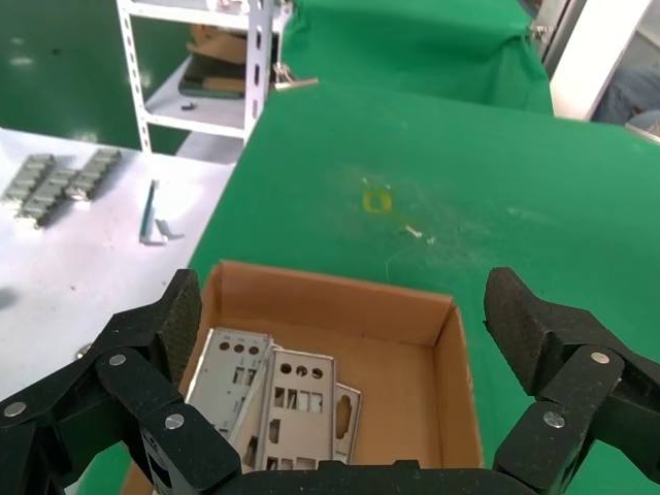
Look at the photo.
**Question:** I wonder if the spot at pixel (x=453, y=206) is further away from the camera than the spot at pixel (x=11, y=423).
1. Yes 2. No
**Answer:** 1

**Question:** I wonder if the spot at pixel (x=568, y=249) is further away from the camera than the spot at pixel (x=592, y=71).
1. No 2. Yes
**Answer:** 1

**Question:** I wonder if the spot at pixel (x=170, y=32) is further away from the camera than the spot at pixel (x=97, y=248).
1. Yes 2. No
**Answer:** 1

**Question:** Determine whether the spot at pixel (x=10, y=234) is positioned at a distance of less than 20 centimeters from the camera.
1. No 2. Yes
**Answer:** 1

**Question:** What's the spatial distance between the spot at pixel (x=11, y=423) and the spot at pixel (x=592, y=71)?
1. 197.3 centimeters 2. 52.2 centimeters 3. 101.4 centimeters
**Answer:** 1

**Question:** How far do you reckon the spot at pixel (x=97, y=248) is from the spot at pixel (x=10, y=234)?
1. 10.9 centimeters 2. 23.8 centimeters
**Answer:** 1

